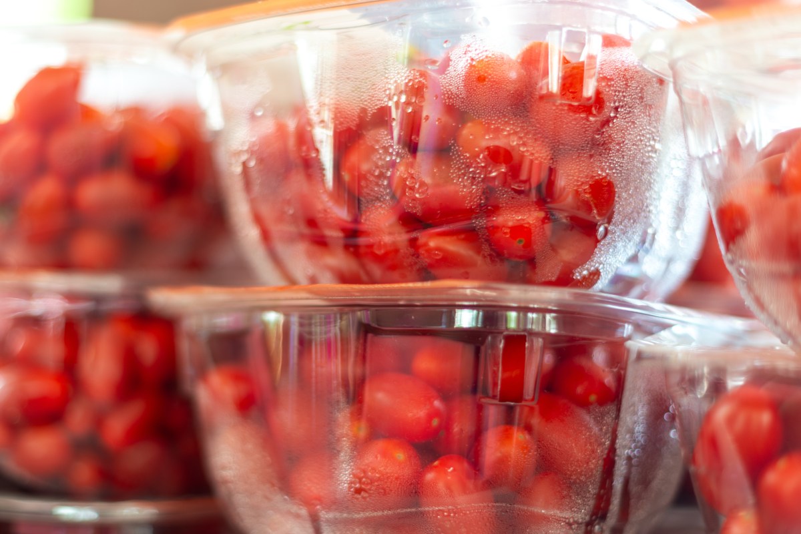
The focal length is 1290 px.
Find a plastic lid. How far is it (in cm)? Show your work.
Position in the image: (425, 300)
Edges: (147, 294), (761, 328)
Size in pixels = sqrt((761 - 147)**2 + (328 - 294)**2) = 615 px
Physical size ~ 16.4 cm
Depth = focal length * physical size / size in pixels = 1290 * 16.4 / 615 = 34.4 cm
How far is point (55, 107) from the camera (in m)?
0.434
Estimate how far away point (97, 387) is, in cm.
43.4
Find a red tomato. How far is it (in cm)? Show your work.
Position in the image: (735, 446)
Edges: (714, 508), (756, 388)
Size in pixels = sqrt((756 - 714)**2 + (508 - 388)**2) = 127 px
Physical size ~ 3.1 cm
Depth = focal length * physical size / size in pixels = 1290 * 3.1 / 127 = 31.5 cm
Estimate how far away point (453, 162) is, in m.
0.338
